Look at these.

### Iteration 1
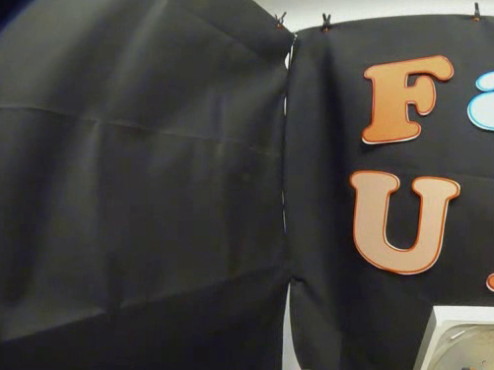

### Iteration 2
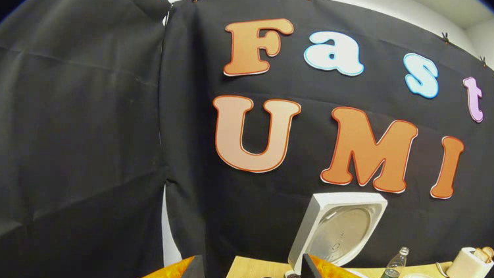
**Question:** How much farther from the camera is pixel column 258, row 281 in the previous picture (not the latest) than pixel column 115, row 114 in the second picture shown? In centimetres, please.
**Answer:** 34.8

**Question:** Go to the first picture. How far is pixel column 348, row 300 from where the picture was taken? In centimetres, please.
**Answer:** 94.3

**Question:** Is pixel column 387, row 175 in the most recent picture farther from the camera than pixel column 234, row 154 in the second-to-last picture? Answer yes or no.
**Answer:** No

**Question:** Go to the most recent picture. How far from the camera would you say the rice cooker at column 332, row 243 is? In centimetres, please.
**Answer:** 41.3

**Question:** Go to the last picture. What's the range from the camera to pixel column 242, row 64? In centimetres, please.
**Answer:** 80.3

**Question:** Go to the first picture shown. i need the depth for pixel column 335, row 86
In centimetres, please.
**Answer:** 103.1

